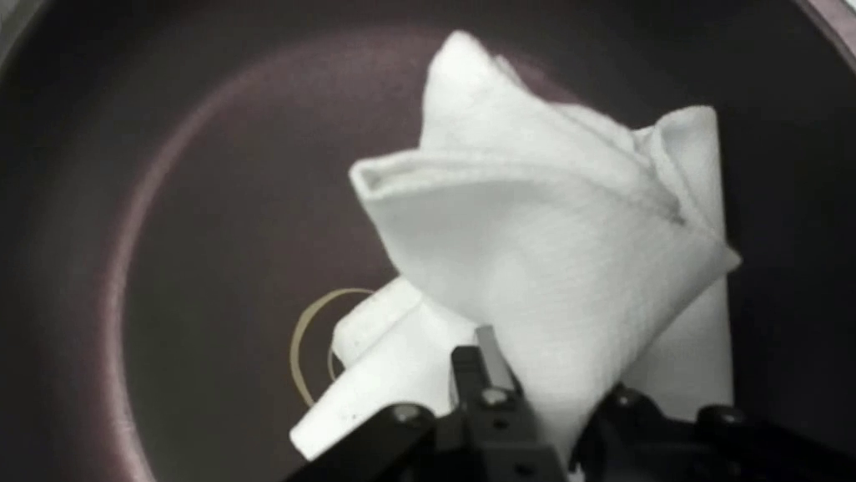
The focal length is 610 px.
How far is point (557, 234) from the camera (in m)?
0.134
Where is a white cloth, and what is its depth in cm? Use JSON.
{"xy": [575, 251], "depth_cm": 13.3}
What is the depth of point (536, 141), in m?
0.143
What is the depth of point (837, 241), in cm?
14.3
